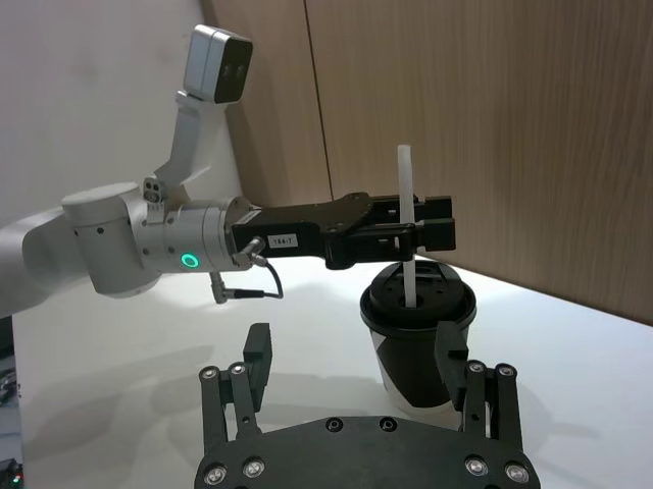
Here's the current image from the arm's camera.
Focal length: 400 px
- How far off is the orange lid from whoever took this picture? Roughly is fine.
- This image doesn't seem to have an orange lid in it.
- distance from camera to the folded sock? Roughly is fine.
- The camera can't see the folded sock from here.
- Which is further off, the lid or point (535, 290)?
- Point (535, 290)
